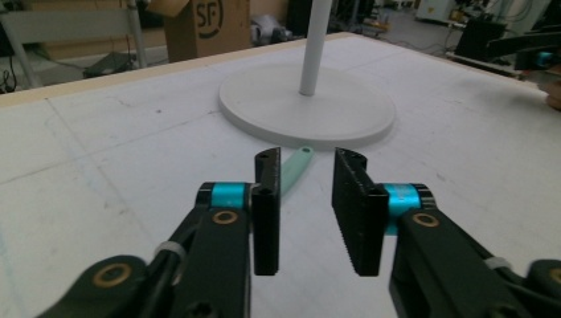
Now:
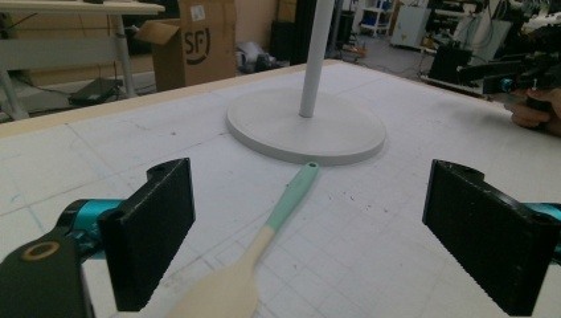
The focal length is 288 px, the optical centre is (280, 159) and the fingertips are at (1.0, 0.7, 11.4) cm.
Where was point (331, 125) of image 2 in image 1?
[333, 104]
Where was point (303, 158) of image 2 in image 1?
[297, 142]
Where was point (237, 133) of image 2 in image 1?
[227, 112]
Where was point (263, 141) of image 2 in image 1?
[254, 121]
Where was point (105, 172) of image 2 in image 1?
[76, 153]
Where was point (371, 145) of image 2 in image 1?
[376, 128]
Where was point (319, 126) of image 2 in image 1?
[319, 106]
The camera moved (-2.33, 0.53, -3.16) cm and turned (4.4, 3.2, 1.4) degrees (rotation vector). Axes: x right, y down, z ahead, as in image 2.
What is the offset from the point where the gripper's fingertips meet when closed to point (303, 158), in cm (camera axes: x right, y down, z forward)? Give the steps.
In image 1: (297, 142)
Lens distortion: small
Corrected for the turn = (297, 142) rotated by (-4.4, -3.2, -1.4) degrees = (281, 164)
Disparity in x = 281 - 303 = -22 px
Pixels from centre = 281 - 280 = 1 px
Depth = (focal length × move right - pixels from centre × move ahead) / disparity = (288 × (-2.33) - 1 × (-3.16)) / (-22) = (-671.04 - (-3.16)) / (-22) = -667.88 / (-22) = 30.4 cm
Right of the camera = (x - centre x) × depth / focal length = (303 - 280) × 30.4 / 288 = 2.4 cm
Down from the camera = (y - centre y) × depth / focal length = (158 - 159) × 30.4 / 288 = -0.1 cm
From the fingertips = (right, down, depth) - fingertips = (2.4, -0.1, 30.4) - (1.0, 0.7, 11.4) = (1.4, -0.8, 19.0) cm
If I closed now, would that point be between the fingertips? no
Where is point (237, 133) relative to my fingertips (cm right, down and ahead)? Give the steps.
In image 1: (227, 112)
Lens distortion: small
Corrected for the turn = (227, 112) rotated by (-4.4, -3.2, -1.4) degrees = (210, 136)
Disparity in x = 210 - 237 = -27 px
Pixels from centre = 210 - 280 = -70 px
Depth = (focal length × move right - pixels from centre × move ahead) / disparity = (288 × (-2.33) - (-70) × (-3.16)) / (-27) = (-671.04 - 221.2) / (-27) = -892.24 / (-27) = 33.0 cm
Right of the camera = (x - centre x) × depth / focal length = (237 - 280) × 33.0 / 288 = -4.9 cm
Down from the camera = (y - centre y) × depth / focal length = (133 - 159) × 33.0 / 288 = -3.0 cm
From the fingertips = (right, down, depth) - fingertips = (-4.9, -3.0, 33.0) - (1.0, 0.7, 11.4) = (-5.9, -3.7, 21.6) cm
If I closed now, would that point be between the fingertips? no
